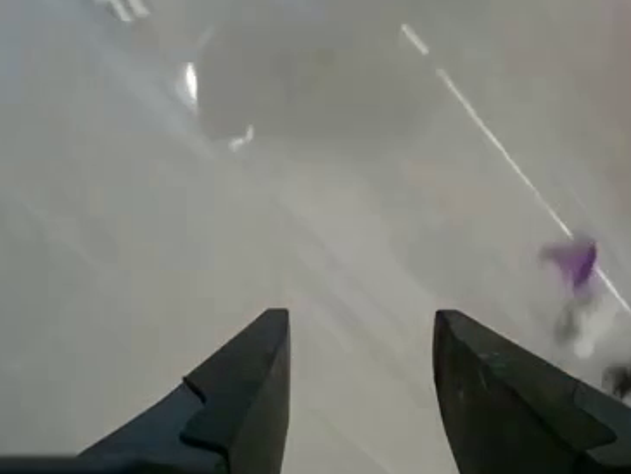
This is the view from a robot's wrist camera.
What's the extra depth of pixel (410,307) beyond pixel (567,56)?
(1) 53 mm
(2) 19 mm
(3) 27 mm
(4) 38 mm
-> (4)
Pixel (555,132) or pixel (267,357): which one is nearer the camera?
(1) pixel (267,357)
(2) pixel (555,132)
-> (1)
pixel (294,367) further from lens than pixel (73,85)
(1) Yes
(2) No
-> (1)
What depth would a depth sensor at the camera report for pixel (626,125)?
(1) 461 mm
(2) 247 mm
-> (2)
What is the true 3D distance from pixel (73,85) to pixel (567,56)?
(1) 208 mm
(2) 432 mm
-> (1)
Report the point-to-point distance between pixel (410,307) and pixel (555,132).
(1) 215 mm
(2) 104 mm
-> (2)
